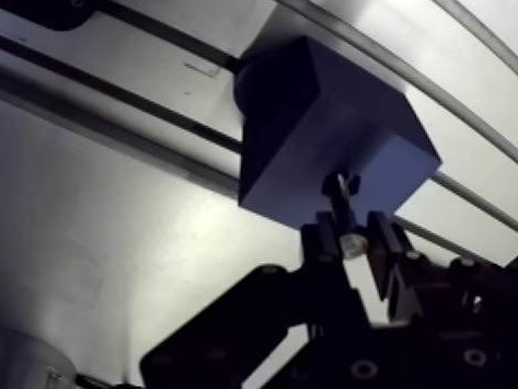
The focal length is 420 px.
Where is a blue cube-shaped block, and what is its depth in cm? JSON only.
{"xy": [331, 121], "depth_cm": 17.8}
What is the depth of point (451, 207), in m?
0.31
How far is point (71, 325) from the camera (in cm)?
39.5
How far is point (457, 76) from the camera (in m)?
0.24
